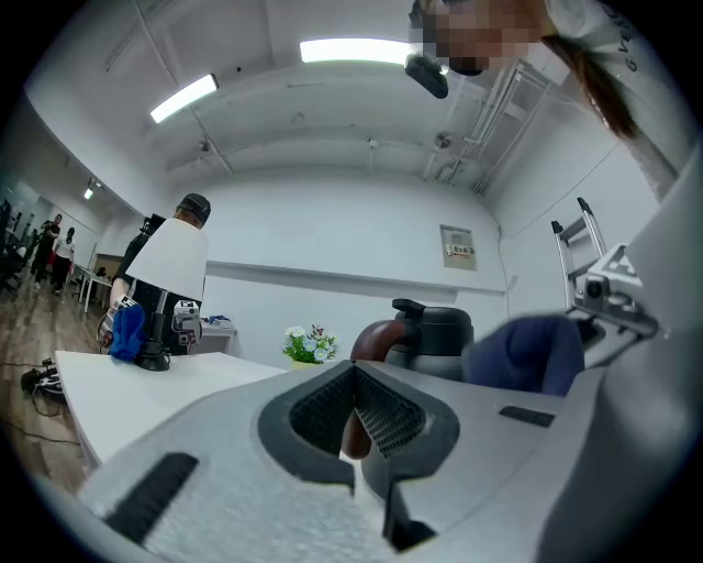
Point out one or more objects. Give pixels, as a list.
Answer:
- brown handle [354, 431]

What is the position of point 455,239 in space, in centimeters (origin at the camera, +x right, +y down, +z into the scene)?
(128.7, -49.9, 184.1)

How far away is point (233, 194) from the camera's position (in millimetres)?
2084

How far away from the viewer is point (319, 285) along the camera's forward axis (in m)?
1.799

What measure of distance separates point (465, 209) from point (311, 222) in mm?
2116

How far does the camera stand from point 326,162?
7.037 ft

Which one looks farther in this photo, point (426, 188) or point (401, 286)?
point (426, 188)

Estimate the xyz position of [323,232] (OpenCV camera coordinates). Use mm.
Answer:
(-327, -538, 1852)

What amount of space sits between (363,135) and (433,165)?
1061mm

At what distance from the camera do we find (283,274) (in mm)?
1834

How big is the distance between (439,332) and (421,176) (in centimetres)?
272.2

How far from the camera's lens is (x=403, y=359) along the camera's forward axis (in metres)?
0.159

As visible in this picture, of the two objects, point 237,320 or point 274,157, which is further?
point 274,157

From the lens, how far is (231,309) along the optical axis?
1702mm

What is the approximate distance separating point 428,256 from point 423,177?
4.170 feet

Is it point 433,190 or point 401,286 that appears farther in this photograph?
point 433,190

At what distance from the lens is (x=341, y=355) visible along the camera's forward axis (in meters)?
1.593

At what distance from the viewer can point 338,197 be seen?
1998mm
